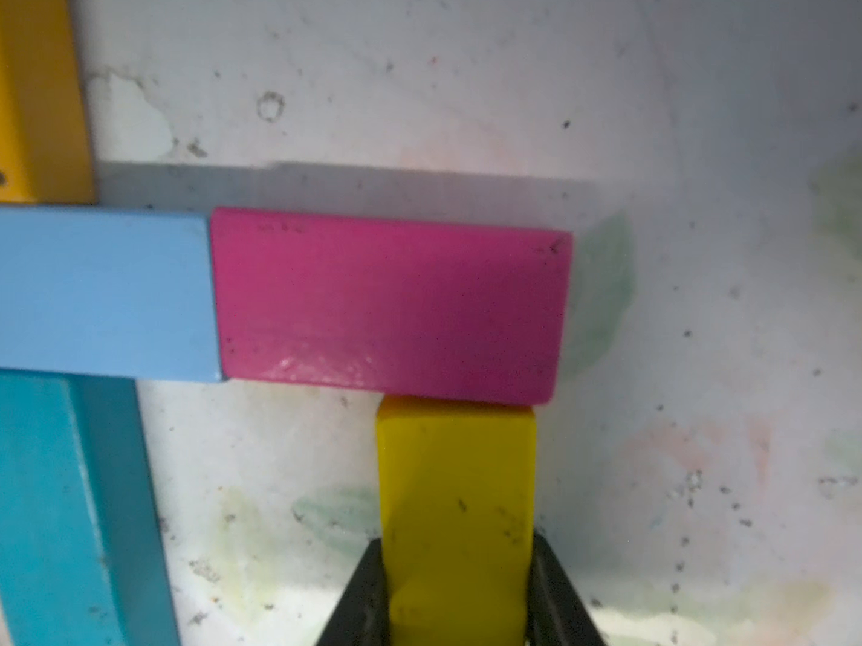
* **the long teal block @ [48, 434] lateral side vs the fingertips:** Left.
* **hand-cam up/down offset from the gripper's centerline to the pink block @ [406, 308]:** Up 2.3 inches.
* **lateral move to align with the light blue block @ [31, 287]:** Left 2.9 inches.
* **gripper line-up move for the short yellow block @ [454, 451]:** Right 0.1 inches, up 1.3 inches.
* **gripper-frame up/down to the light blue block @ [31, 287]:** Up 2.4 inches.
* **depth to the pink block @ [406, 308]:** 2.7 inches.
